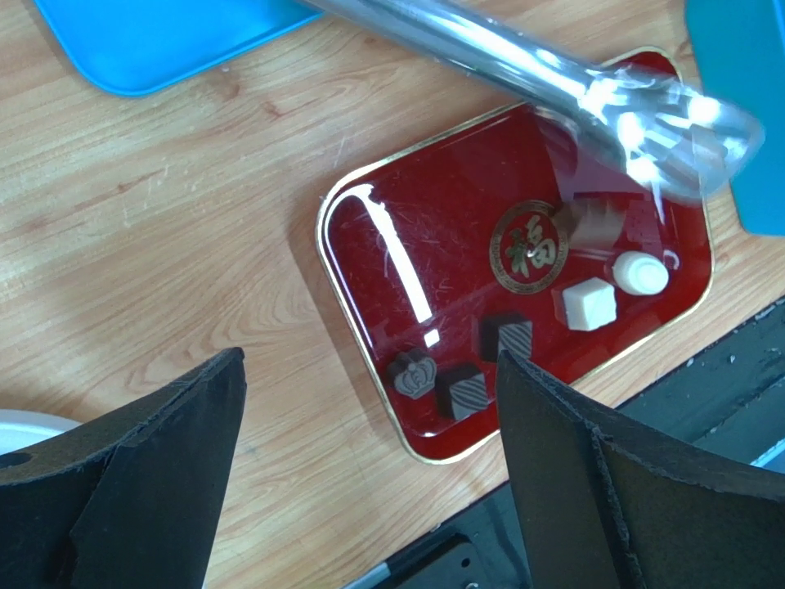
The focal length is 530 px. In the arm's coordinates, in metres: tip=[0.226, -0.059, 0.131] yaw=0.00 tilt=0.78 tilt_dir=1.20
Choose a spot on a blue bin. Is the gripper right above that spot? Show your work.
Blue bin: at (747, 31)
Going straight down, the gripper lands at: (285, 298)
Error right in the picture ≈ 0.259 m
Error up in the picture ≈ 0.149 m
Picture right, in the arm's axes = (cos(yaw), sin(yaw)) = (cos(0.00), sin(0.00)) = (1.000, 0.000)
Picture up, in the arm's axes = (-sin(yaw), cos(yaw)) = (0.000, 1.000)
Move = error right × picture right + error up × picture up = 0.259 × (1.000, 0.000) + 0.149 × (0.000, 1.000) = (0.259, 0.149) m
Target = tip + move = (0.226, -0.059) + (0.259, 0.149) = (0.485, 0.090) m
Length of the move = √(0.259² + 0.149²) = 0.299 m
Lined up (within 0.02 m)? 0.299 ≥ 0.02, so no
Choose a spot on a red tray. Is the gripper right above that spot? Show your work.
Red tray: at (420, 215)
Going straight down, the gripper lands at: (285, 298)
Error right in the picture ≈ 0.073 m
Error up in the picture ≈ 0.042 m
Picture right, in the arm's axes = (cos(yaw), sin(yaw)) = (cos(0.00), sin(0.00)) = (1.000, 0.000)
Picture up, in the arm's axes = (-sin(yaw), cos(yaw)) = (0.000, 1.000)
Move = error right × picture right + error up × picture up = 0.073 × (1.000, 0.000) + 0.042 × (0.000, 1.000) = (0.073, 0.042) m
Target = tip + move = (0.226, -0.059) + (0.073, 0.042) = (0.299, -0.017) m
Length of the move = √(0.073² + 0.042²) = 0.084 m
Lined up (within 0.02 m)? 0.084 ≥ 0.02, so no
